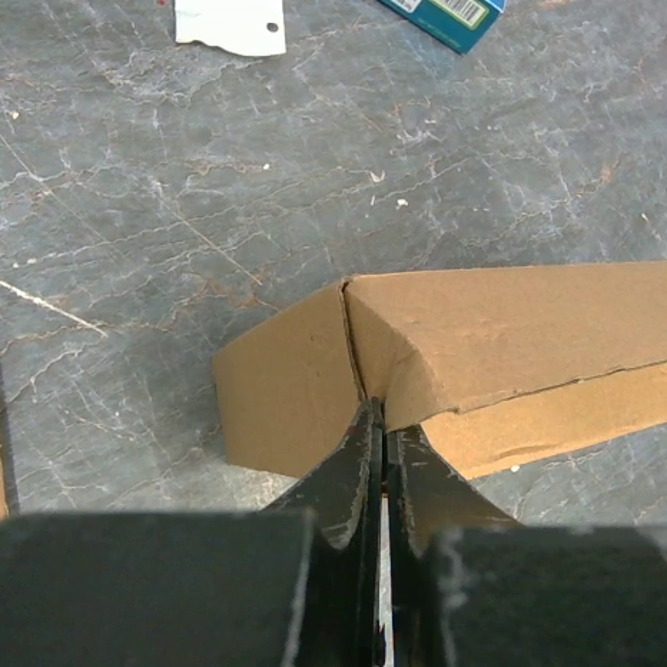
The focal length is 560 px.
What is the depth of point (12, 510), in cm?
25.4
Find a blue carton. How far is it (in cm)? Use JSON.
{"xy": [460, 25], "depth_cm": 42.5}
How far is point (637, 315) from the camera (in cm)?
16.8
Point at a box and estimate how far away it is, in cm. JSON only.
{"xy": [517, 364], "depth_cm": 13.1}
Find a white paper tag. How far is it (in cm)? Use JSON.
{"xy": [244, 27], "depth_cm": 35.4}
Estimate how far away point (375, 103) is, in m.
0.401
